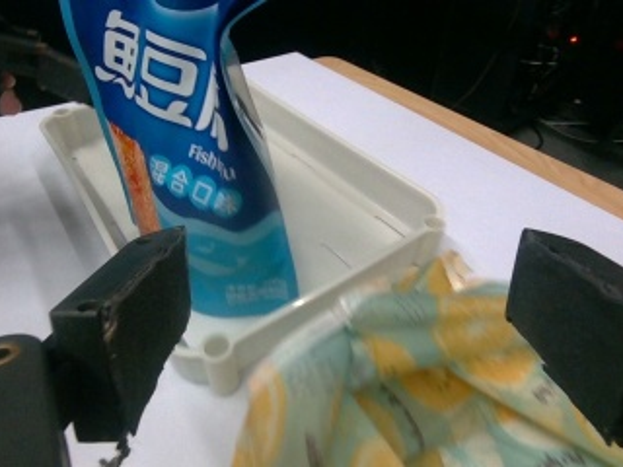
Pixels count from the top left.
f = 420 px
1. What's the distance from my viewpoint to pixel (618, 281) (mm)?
73
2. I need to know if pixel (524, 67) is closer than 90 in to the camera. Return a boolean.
true
